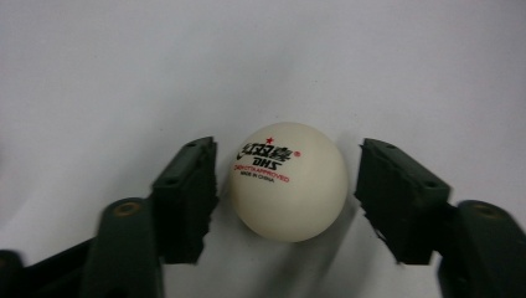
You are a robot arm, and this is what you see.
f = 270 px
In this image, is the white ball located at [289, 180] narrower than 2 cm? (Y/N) N
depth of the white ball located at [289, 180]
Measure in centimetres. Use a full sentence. Relative to the camera, the white ball located at [289, 180] sits at a depth of 7.5 cm.
